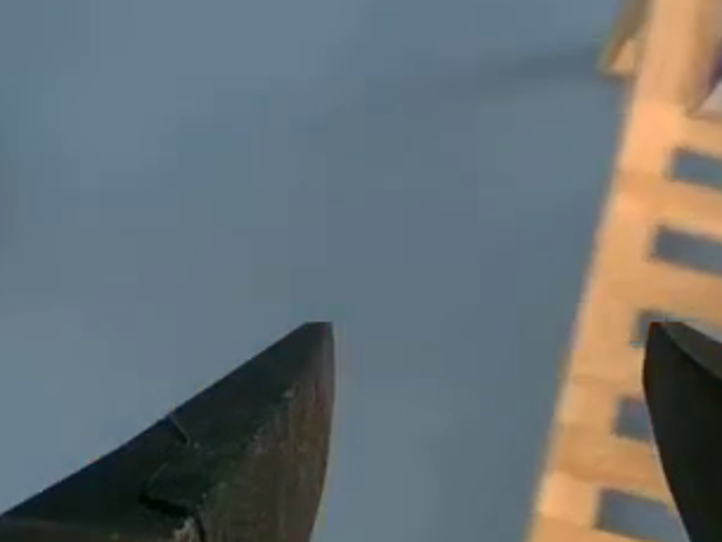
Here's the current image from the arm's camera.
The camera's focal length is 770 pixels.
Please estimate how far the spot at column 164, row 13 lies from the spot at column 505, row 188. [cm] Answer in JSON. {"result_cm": 22.1}
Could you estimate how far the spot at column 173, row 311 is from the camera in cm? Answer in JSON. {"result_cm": 41.7}
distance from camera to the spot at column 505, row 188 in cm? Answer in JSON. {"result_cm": 41.4}
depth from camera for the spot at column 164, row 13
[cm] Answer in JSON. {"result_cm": 45.1}
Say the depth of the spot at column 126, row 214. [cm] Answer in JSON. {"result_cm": 43.0}
